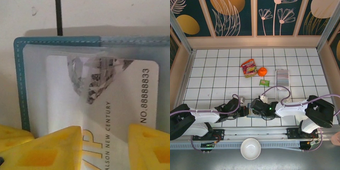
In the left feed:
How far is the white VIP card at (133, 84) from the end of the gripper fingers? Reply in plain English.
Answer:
Right now, the white VIP card at (133, 84) is 2.7 cm from the gripper tips.
